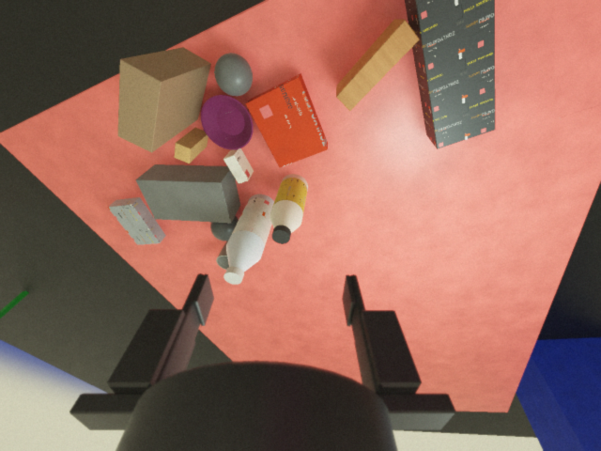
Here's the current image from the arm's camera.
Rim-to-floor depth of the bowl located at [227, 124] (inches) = 0.7
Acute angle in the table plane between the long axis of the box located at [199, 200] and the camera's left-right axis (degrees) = 2
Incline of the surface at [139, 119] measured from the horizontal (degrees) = 0
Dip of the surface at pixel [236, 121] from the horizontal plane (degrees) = 0
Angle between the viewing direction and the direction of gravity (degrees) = 40
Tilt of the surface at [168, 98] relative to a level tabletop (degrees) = 90
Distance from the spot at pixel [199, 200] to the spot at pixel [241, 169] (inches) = 4.2
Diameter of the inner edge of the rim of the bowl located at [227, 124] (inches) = 3.4
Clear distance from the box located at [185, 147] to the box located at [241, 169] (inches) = 1.8
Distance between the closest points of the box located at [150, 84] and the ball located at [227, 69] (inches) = 0.7
